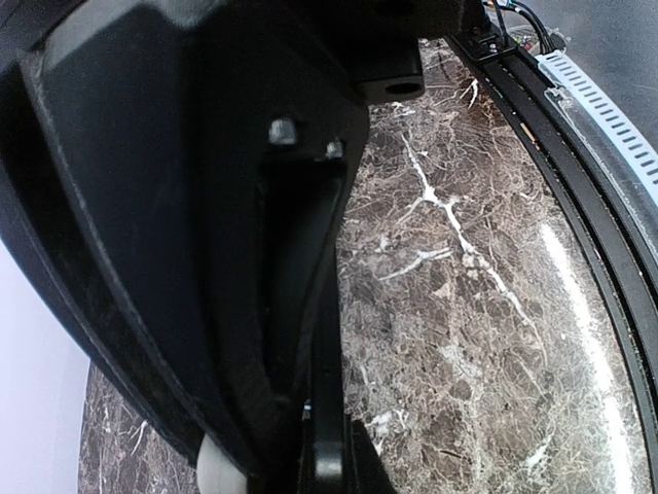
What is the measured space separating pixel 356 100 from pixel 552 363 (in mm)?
244

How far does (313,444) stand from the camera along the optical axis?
0.068m

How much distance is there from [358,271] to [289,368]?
0.905ft

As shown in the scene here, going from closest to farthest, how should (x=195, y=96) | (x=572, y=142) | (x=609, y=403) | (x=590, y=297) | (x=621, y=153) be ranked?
(x=195, y=96), (x=609, y=403), (x=590, y=297), (x=621, y=153), (x=572, y=142)

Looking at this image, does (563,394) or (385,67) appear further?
(563,394)

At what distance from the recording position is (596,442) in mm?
165

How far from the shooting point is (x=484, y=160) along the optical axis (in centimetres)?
32.1

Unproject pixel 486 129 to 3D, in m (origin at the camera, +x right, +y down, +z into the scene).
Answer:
(0.179, -0.128, 0.337)

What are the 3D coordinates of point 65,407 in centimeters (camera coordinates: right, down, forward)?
(-43.8, 27.1, 45.2)

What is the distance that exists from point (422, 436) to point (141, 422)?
35.1cm

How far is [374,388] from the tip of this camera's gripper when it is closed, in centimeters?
19.3

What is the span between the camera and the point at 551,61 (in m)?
0.331

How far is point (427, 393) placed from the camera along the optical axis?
0.249 metres

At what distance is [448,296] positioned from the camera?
0.913 feet

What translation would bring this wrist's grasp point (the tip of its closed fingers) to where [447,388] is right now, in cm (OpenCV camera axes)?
(9.4, 5.2, 15.0)

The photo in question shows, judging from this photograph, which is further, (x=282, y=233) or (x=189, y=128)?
(x=282, y=233)

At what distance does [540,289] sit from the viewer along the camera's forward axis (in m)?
0.240

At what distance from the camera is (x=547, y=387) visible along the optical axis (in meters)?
0.204

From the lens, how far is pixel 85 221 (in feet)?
0.104

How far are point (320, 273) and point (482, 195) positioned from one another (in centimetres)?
28.8

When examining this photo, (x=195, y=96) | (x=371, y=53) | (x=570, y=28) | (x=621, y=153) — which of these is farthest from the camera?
(x=570, y=28)

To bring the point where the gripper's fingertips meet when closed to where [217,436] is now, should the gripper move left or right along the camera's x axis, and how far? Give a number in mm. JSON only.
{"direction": "left", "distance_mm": 19}

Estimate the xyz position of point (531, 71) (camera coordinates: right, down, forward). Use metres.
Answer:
(0.256, -0.215, 0.340)

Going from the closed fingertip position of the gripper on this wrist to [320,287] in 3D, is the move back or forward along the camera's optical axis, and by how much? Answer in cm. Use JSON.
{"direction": "back", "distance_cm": 2.5}

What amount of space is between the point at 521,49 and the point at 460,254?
311mm

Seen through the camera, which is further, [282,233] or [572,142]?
[572,142]

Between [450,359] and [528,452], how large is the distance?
0.096 m
